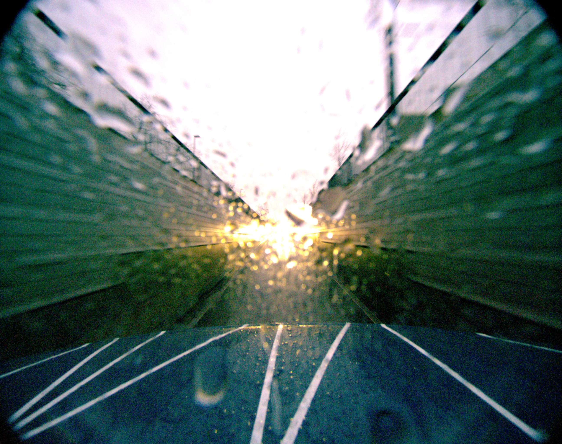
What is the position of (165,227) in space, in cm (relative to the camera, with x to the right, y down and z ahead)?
(-275, 8, 467)

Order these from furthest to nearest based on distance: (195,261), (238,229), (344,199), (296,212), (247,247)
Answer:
(296,212), (247,247), (238,229), (344,199), (195,261)

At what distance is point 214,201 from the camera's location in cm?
815

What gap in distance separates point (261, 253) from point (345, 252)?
5389 mm

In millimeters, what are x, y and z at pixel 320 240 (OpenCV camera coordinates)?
(2137, 896, 11052)

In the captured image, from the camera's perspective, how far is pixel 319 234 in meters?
12.1

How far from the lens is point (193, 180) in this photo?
21.5 feet

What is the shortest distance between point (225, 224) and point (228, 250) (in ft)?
4.61

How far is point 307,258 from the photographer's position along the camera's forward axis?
881 centimetres

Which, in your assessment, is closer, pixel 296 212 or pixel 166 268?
pixel 166 268

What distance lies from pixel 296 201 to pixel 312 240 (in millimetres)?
43282

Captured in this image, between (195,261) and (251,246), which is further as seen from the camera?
(251,246)

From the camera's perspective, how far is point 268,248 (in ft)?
43.2

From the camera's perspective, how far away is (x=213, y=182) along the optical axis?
28.2 ft

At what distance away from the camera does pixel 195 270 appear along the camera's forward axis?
611 centimetres

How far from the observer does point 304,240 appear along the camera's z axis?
58.0 ft

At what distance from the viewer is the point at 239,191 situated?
194 ft

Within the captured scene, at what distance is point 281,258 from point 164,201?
18.5 ft

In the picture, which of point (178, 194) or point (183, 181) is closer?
point (178, 194)

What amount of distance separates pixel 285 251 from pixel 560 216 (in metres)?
9.95

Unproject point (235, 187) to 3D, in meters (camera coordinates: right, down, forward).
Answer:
(-14.08, -11.08, 59.49)

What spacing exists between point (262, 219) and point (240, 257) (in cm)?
1935

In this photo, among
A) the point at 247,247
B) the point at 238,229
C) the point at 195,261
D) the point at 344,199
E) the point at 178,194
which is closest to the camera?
the point at 178,194
